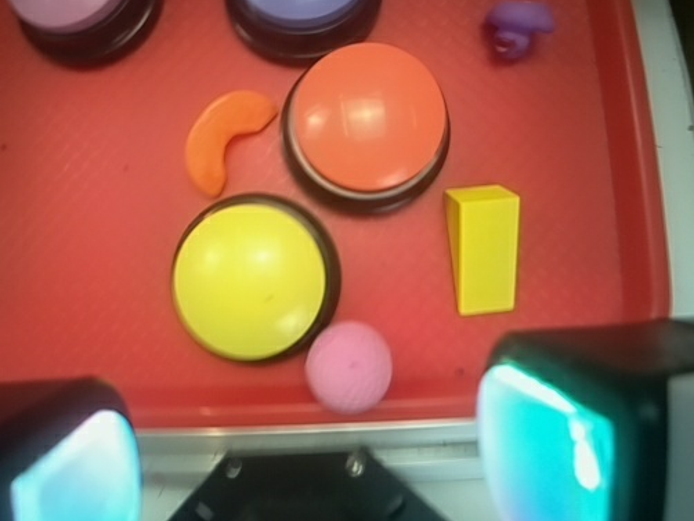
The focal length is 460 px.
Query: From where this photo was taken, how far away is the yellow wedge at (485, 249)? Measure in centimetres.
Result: That's 23.7 centimetres.
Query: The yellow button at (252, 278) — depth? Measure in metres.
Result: It's 0.205 metres away.
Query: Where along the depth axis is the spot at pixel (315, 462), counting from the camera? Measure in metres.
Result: About 0.221 metres from the camera.
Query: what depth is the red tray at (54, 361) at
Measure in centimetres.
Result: Depth: 24.1 centimetres.
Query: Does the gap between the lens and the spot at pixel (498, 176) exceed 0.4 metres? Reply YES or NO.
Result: NO
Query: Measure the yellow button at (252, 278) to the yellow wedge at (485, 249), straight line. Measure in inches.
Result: Roughly 4.7 inches in a straight line.
